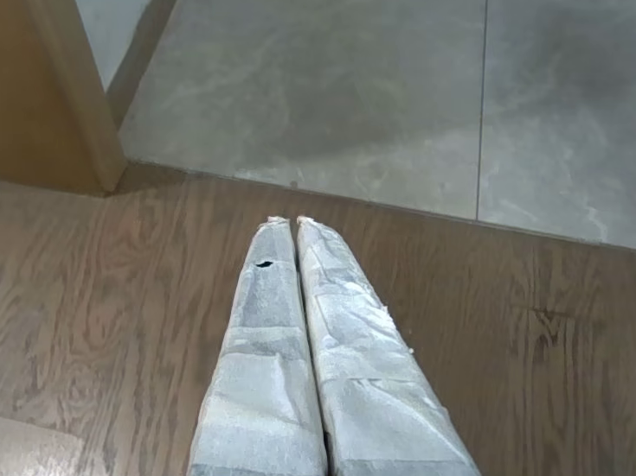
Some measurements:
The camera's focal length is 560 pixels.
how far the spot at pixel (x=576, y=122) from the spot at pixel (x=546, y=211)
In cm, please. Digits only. 20.6
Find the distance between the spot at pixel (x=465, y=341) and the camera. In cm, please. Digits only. 79.0
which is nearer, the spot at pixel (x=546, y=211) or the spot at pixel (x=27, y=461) spot at pixel (x=27, y=461)
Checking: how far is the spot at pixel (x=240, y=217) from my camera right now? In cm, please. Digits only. 86.2
